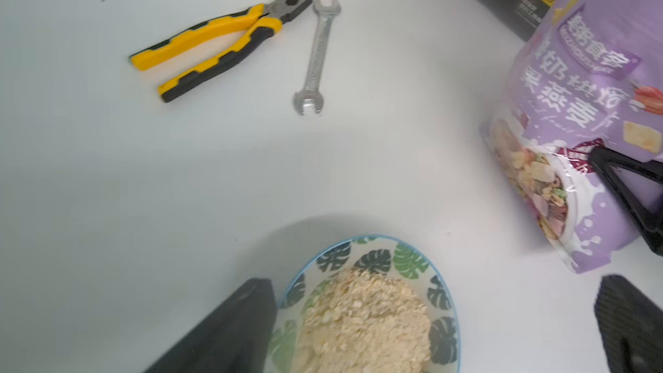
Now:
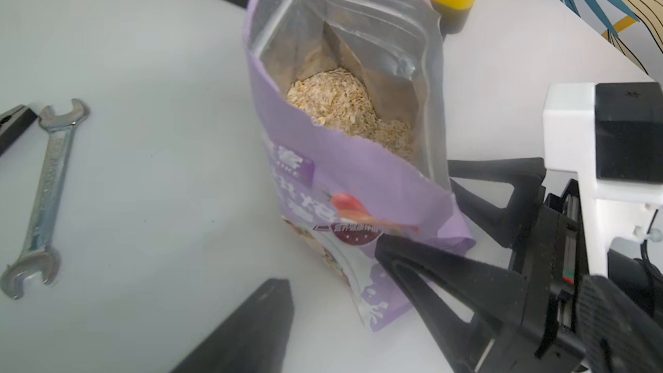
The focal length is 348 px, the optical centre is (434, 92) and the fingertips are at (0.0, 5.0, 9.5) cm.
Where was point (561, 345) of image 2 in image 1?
out of view
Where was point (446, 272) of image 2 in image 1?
[657, 168]
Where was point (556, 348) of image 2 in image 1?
out of view
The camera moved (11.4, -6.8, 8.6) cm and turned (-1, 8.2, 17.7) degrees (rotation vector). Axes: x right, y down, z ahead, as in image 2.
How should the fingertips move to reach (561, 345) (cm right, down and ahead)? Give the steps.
Same point in image 1: out of view, so can't triangulate
Depth ≈ 14.3 cm
Right of the camera ≈ 5.2 cm
Down from the camera ≈ 9.7 cm
Offset = (right, down, depth) − fingertips = (5.2, 9.7, 14.3) − (0.0, 5.0, 9.5) = (5.2, 4.7, 4.8) cm
If I closed now, would that point be between the fingertips? no
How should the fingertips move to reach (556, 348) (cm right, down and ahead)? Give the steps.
Same point in image 1: out of view, so can't triangulate
Depth ≈ 14.3 cm
Right of the camera ≈ 5.0 cm
Down from the camera ≈ 9.9 cm
Offset = (right, down, depth) − fingertips = (5.0, 9.9, 14.3) − (0.0, 5.0, 9.5) = (5.0, 4.9, 4.8) cm
If I closed now, would that point be between the fingertips? no
